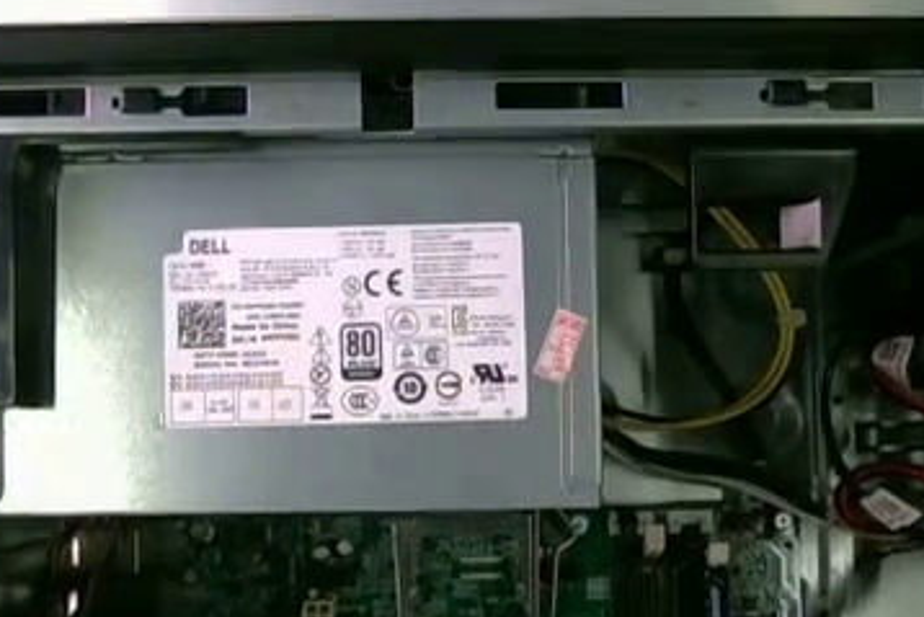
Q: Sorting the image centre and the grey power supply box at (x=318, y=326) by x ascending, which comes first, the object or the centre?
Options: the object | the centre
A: the object
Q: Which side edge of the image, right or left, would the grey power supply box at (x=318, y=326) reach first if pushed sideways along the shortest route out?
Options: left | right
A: left
